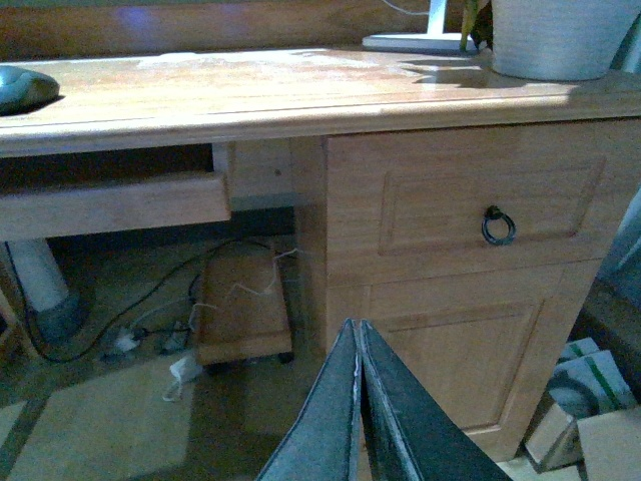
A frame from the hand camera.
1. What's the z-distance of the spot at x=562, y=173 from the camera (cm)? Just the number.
47.1
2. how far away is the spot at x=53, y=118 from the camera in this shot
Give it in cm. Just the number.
36.6
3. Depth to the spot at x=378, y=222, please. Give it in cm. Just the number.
46.4
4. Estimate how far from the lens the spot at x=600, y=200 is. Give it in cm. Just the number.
50.6
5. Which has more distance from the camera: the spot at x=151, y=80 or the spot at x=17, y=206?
spot at x=151, y=80
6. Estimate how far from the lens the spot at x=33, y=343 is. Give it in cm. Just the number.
113.3
